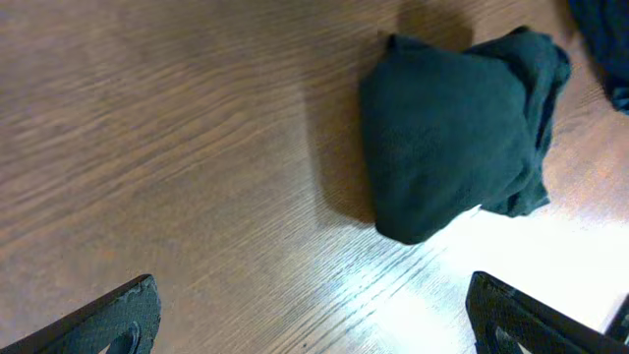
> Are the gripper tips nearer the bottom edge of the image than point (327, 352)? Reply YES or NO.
NO.
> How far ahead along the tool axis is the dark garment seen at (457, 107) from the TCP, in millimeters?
146 millimeters.
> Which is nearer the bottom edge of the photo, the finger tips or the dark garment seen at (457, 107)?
The finger tips.
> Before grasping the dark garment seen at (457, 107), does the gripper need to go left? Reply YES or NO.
NO.
